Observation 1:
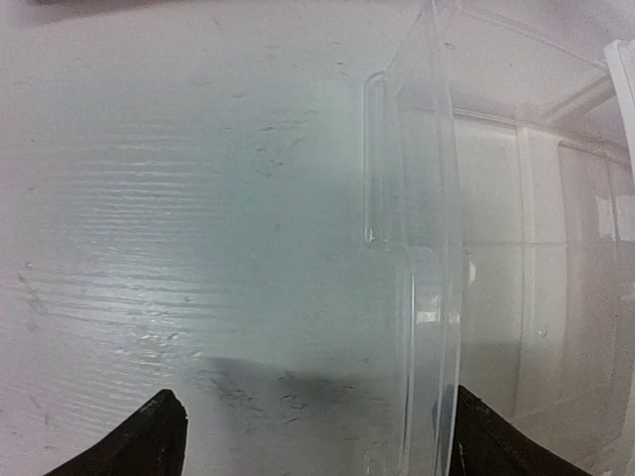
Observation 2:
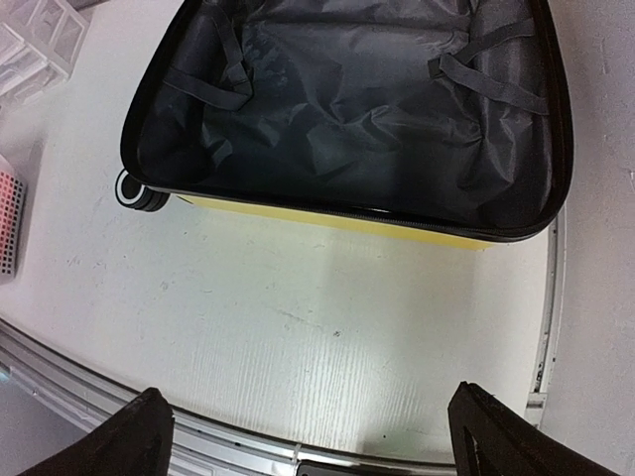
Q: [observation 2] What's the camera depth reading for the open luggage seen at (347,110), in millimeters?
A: That's 353 mm.
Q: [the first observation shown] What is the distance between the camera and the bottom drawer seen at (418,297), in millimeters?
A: 133 mm, roughly.
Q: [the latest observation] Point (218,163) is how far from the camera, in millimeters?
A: 394 mm, roughly.
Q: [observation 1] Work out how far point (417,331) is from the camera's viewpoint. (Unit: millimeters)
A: Maybe 132 mm.
